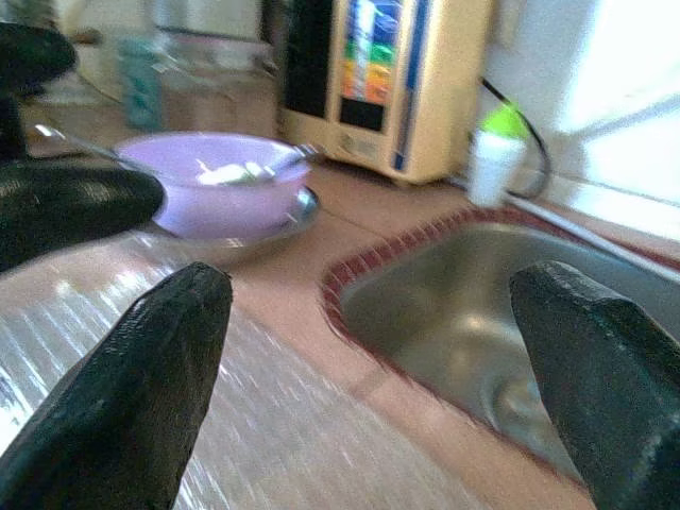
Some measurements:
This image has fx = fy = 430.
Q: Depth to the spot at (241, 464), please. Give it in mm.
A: 169 mm
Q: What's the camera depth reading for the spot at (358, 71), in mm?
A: 486 mm
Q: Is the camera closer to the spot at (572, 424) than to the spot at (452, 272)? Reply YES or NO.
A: YES
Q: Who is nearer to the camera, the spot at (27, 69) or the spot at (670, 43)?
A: the spot at (27, 69)
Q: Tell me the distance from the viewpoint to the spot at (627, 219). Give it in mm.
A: 498 mm
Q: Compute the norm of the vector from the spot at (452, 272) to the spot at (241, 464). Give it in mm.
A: 352 mm
